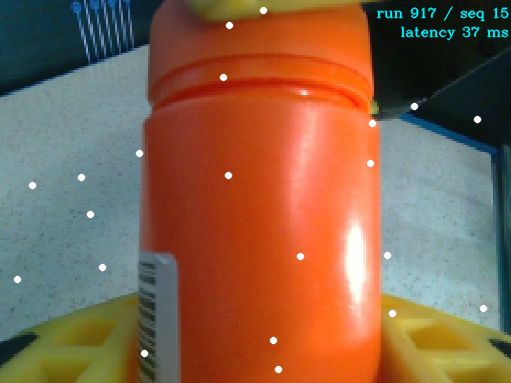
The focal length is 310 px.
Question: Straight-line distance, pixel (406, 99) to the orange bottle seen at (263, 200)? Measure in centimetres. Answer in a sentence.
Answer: I'd say 11cm.

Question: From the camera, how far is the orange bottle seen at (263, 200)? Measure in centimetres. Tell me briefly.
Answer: Close to 5cm.

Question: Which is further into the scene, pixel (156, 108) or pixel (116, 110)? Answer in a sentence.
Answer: Pixel (116, 110) is deeper.

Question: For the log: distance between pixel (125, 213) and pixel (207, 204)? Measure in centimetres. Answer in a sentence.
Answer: The distance is about 32cm.

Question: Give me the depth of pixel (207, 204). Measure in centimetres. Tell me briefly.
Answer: Looks like 5cm.

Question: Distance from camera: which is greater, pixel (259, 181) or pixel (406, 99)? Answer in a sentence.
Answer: Pixel (406, 99), it's more distant.

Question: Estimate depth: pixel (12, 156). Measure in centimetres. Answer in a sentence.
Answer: The camera is 38cm from pixel (12, 156).

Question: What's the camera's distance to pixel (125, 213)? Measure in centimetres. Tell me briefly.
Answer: 35cm, roughly.

